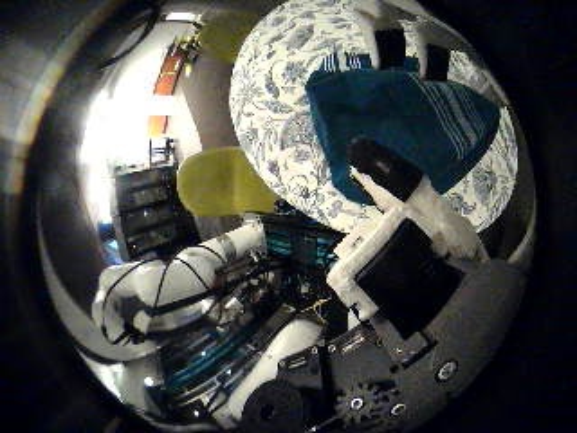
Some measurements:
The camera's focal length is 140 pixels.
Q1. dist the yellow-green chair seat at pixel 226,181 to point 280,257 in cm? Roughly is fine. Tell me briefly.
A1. About 69 cm.

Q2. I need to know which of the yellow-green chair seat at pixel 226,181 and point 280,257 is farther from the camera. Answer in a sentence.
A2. The farther one is the yellow-green chair seat at pixel 226,181.

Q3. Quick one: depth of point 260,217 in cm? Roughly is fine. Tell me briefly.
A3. 51 cm or so.

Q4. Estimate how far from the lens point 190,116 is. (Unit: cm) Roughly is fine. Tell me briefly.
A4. Approximately 210 cm.

